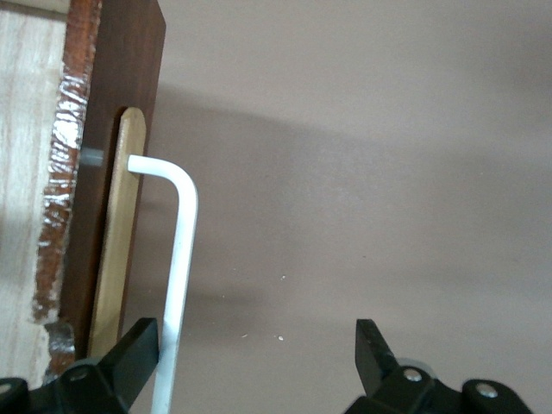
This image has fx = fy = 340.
Gripper needs to face the white handle at pixel x=141, y=164. What's the shift across and up/down? No need to be exact.

Left 5 cm, up 8 cm

